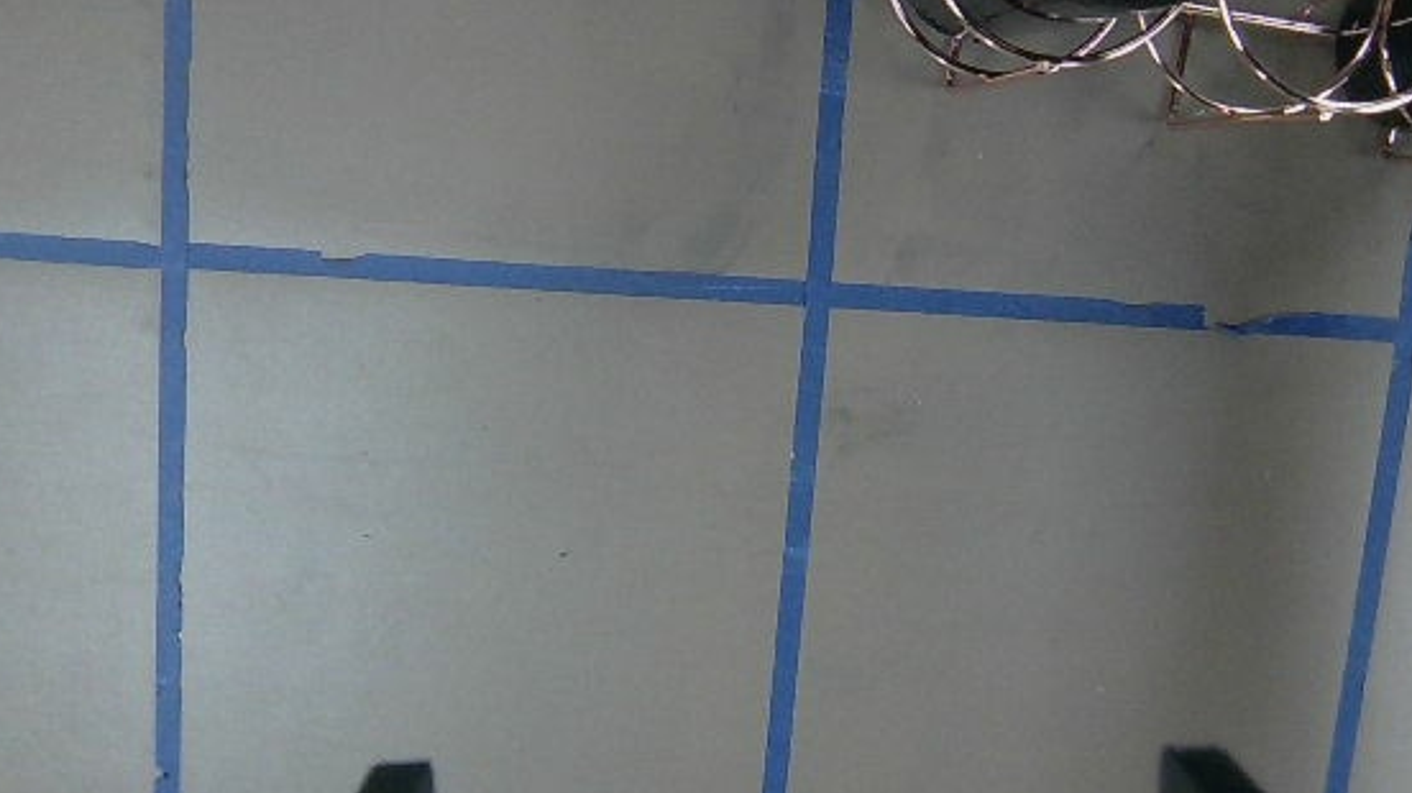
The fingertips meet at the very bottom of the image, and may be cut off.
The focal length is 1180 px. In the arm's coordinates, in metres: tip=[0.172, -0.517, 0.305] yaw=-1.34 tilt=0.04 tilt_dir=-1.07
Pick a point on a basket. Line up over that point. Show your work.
Basket: at (1226, 16)
Going straight down, the gripper lands at: (706, 428)
Offset right in the image: about 0.160 m
Offset up in the image: about 0.139 m
Image right, in the arm's axes = (cos(yaw), sin(yaw)) = (cos(-1.34), sin(-1.34)) = (0.229, -0.973)
Image up, in the arm's axes = (-sin(yaw), cos(yaw)) = (0.973, 0.229)
Move = offset right * image right + offset up * image up = 0.160 * (0.229, -0.973) + 0.139 * (0.973, 0.229) = (0.172, -0.124) m
New position = tip + move = (0.172, -0.517) + (0.172, -0.124) = (0.344, -0.641) m
Length of the move = sqrt(0.172^2 + (-0.124)^2) = 0.212 m
Lined up to begin with (within 0.02 m)? 0.212 >= 0.02, so no
